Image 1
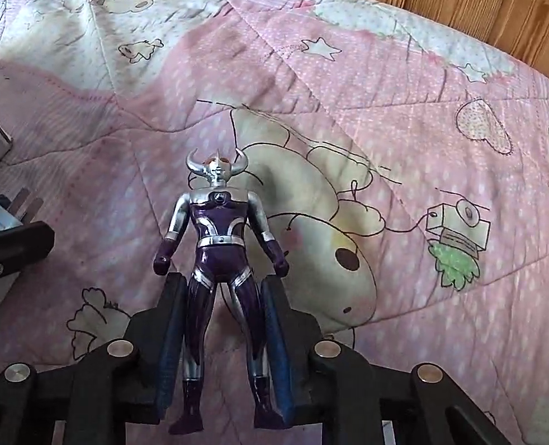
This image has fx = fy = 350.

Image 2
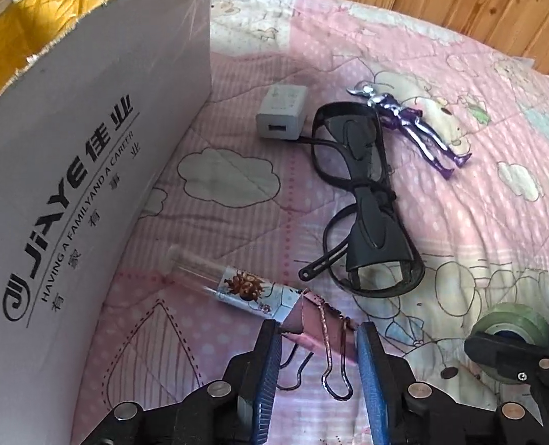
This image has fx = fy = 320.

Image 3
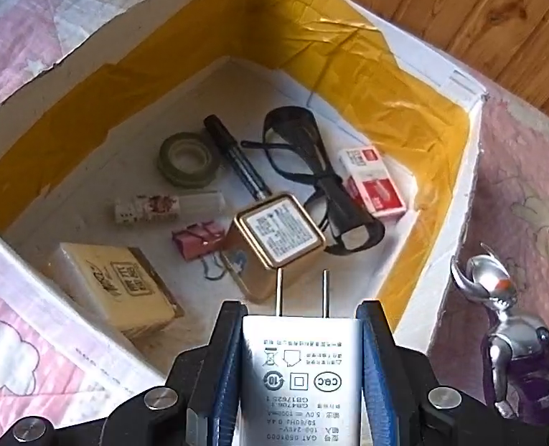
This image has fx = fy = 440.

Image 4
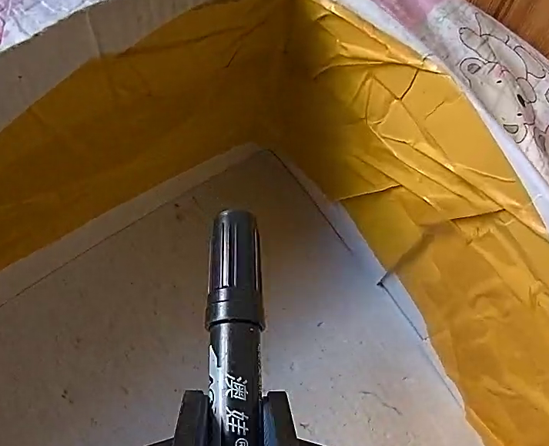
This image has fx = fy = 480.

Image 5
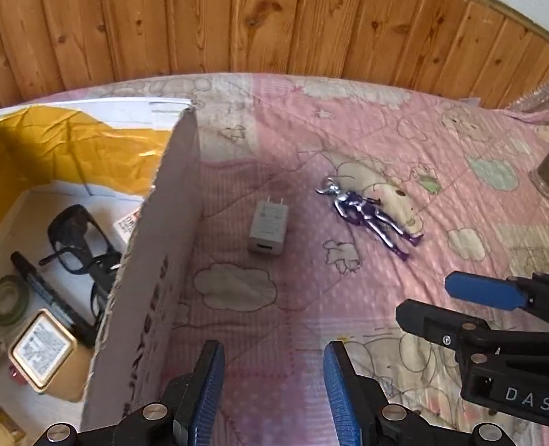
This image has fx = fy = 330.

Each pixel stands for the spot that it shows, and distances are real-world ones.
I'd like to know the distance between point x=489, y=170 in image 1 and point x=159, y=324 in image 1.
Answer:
~17.1 centimetres
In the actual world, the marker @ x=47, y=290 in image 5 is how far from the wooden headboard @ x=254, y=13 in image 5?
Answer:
Close to 42.6 centimetres.
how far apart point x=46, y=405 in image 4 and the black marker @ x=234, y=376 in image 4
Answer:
Looks like 11.4 centimetres.
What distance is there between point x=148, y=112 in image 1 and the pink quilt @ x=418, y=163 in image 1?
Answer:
About 14.3 centimetres.
